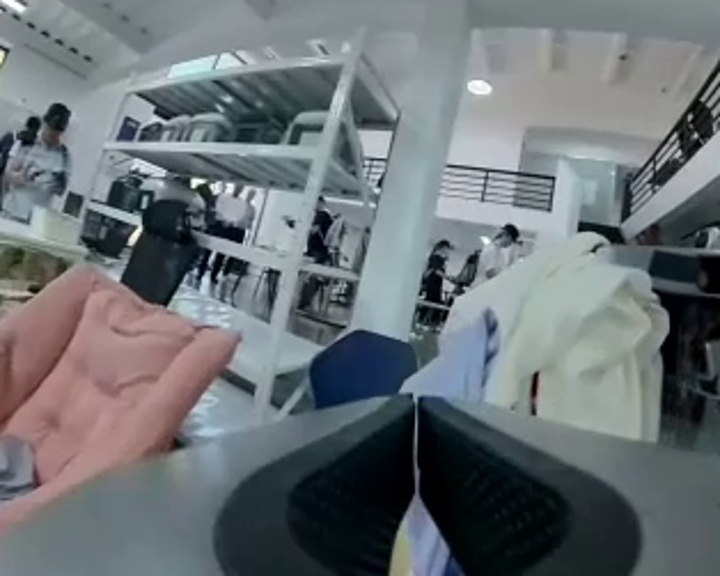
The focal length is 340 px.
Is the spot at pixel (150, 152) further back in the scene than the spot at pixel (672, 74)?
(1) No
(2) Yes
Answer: (1)
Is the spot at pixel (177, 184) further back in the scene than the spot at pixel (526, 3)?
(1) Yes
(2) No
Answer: (1)
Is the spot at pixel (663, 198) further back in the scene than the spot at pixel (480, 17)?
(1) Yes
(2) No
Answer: (1)
